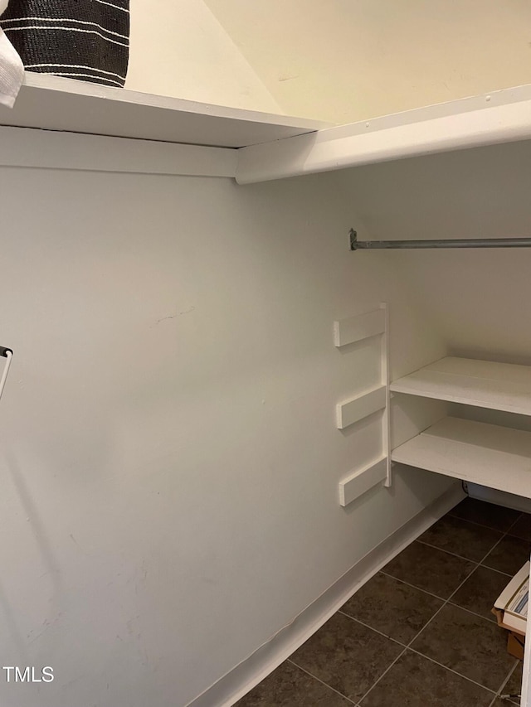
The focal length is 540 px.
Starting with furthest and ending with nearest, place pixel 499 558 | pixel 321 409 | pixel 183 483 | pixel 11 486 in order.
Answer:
pixel 499 558 → pixel 321 409 → pixel 183 483 → pixel 11 486

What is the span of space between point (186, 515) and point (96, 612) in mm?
329

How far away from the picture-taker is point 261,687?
1.78m

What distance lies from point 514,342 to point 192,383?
144cm

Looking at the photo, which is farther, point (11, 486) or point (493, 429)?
point (493, 429)

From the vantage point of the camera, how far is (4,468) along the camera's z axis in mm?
1173

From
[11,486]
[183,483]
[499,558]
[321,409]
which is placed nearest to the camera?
[11,486]

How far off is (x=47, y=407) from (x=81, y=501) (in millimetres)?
254

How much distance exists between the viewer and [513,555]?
232cm

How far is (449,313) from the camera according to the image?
2305 mm

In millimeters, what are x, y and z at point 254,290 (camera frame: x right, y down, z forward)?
(-34, -192, 1656)

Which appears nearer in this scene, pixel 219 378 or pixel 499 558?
pixel 219 378

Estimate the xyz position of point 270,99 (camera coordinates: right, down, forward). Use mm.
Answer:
(14, -758, 1626)

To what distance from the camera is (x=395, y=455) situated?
2301 millimetres

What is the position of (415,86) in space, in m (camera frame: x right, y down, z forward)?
(0.39, -0.69, 1.41)

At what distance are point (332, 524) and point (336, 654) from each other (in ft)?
1.42

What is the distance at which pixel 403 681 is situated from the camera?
1.76m

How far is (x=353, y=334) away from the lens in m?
2.01

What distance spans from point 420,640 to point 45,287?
1.71 m

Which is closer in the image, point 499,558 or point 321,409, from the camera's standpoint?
point 321,409

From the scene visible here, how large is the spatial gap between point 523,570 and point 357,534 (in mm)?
616

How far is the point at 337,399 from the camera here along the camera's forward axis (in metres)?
2.01

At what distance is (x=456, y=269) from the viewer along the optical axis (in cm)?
201
